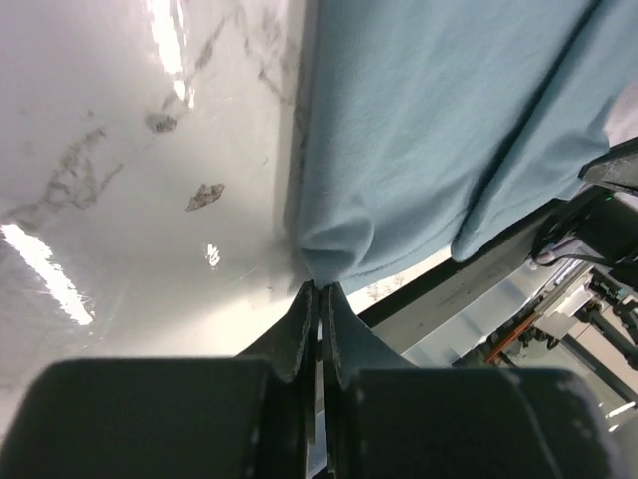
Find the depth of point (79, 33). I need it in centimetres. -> 6 centimetres
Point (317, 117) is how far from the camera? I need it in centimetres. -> 10 centimetres
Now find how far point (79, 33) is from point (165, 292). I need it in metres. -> 0.08 metres
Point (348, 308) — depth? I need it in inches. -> 4 inches
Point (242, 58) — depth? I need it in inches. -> 3 inches
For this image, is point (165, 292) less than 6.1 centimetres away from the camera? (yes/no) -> no
